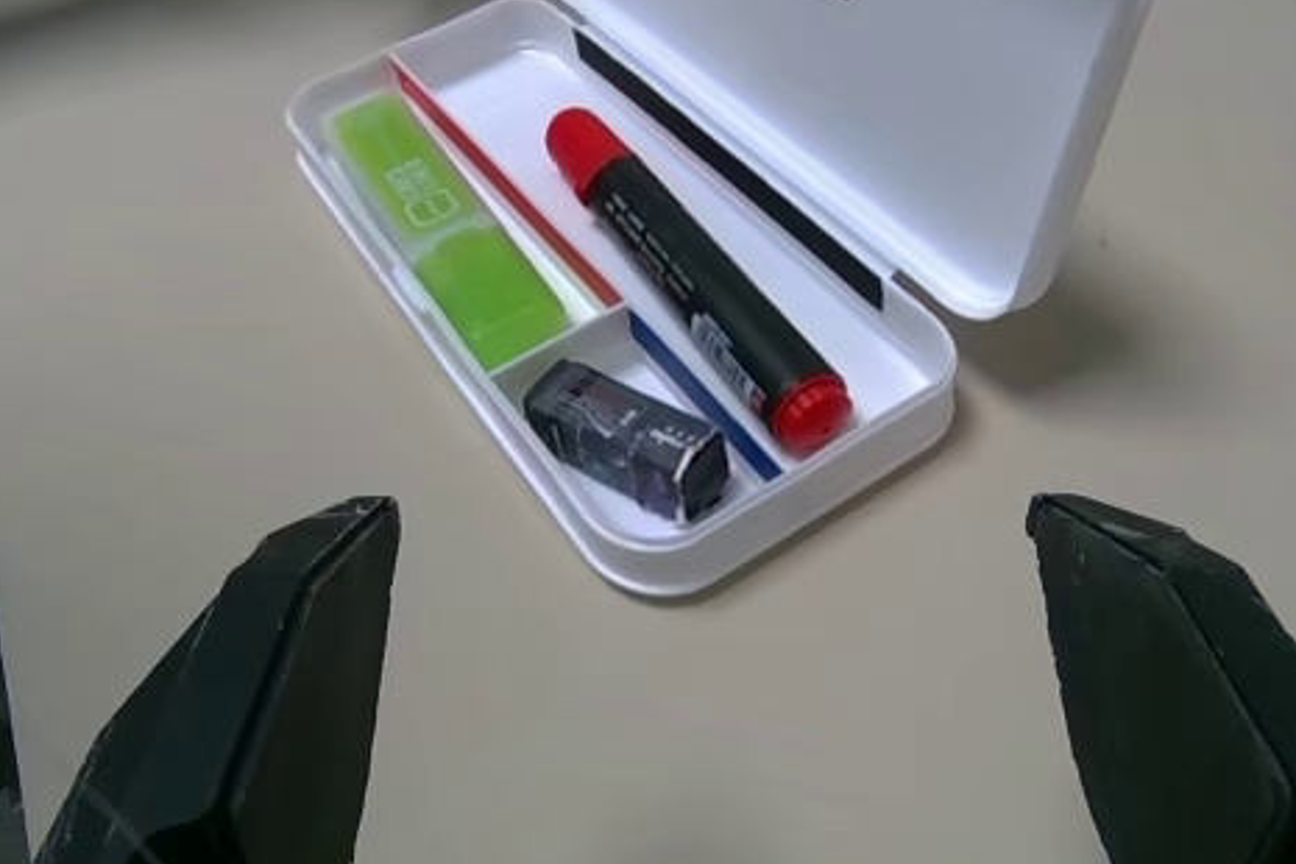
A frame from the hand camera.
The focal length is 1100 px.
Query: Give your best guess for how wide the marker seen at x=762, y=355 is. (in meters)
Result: 0.015m
